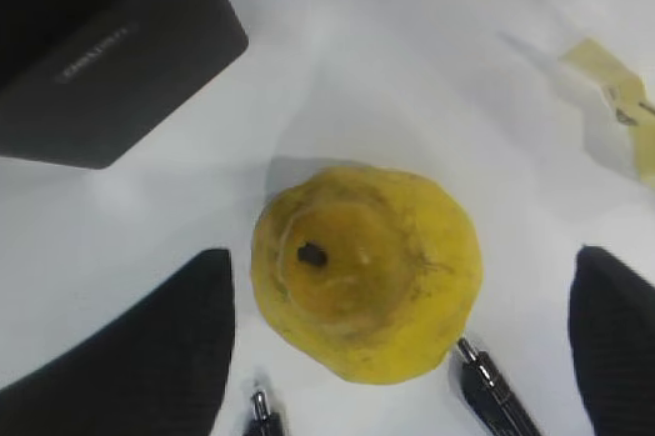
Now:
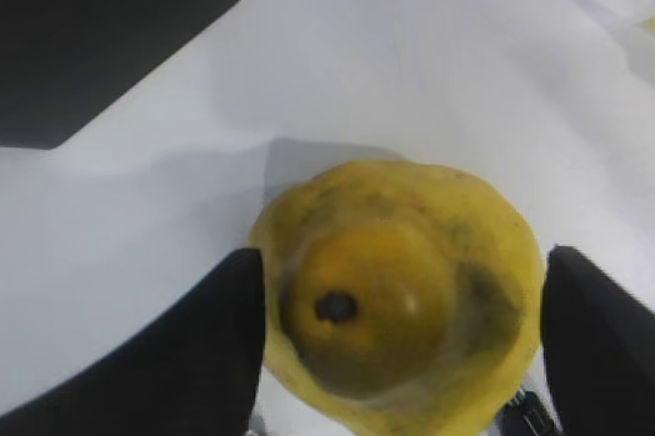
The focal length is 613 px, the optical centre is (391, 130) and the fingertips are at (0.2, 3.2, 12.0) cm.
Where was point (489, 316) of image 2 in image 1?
[427, 272]
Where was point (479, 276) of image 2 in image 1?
[420, 244]
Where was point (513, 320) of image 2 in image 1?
[447, 277]
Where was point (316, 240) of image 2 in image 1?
[299, 216]
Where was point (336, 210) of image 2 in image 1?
[315, 200]
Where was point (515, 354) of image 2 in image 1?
[450, 302]
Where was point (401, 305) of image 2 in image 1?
[358, 258]
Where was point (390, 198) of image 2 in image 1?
[355, 190]
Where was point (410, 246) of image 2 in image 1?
[366, 219]
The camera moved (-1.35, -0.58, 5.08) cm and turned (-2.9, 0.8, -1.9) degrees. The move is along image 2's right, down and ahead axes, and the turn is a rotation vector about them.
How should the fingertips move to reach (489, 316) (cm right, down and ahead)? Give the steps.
Same point in image 1: (427, 272)
Lens distortion: small
With the camera's turn undone = (427, 272) rotated by (2.9, -0.8, 1.9) degrees = (414, 241)
Disparity in x = 414 - 489 = -75 px
Pixels from centre = 414 - 391 = 23 px
Depth = (focal length * move right - pixels from centre * move ahead) / disparity = (613 * (-1.35) - 23 * 5.08) / (-75) = (-827.55 - 116.84) / (-75) = -944.39 / (-75) = 12.6 cm
Right of the camera = (x - centre x) * depth / focal length = (489 - 391) * 12.6 / 613 = 2.0 cm
Down from the camera = (y - centre y) * depth / focal length = (316 - 130) * 12.6 / 613 = 3.8 cm
Offset = (right, down, depth) - fingertips = (2.0, 3.8, 12.6) - (0.2, 3.2, 12.0) = (1.8, 0.6, 0.6) cm
Is that point where the fingertips would close? yes
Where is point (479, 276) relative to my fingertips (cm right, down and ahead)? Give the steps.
Same point in image 1: (420, 244)
Lens distortion: small
With the camera's turn undone = (420, 244) rotated by (2.9, -0.8, 1.9) degrees = (408, 213)
Disparity in x = 408 - 479 = -71 px
Pixels from centre = 408 - 391 = 17 px
Depth = (focal length * move right - pixels from centre * move ahead) / disparity = (613 * (-1.35) - 17 * 5.08) / (-71) = (-827.55 - 86.36) / (-71) = -913.91 / (-71) = 12.9 cm
Right of the camera = (x - centre x) * depth / focal length = (479 - 391) * 12.9 / 613 = 1.9 cm
Down from the camera = (y - centre y) * depth / focal length = (276 - 130) * 12.9 / 613 = 3.1 cm
Offset = (right, down, depth) - fingertips = (1.9, 3.1, 12.9) - (0.2, 3.2, 12.0) = (1.7, -0.1, 0.9) cm
Is that point where the fingertips would close? maybe
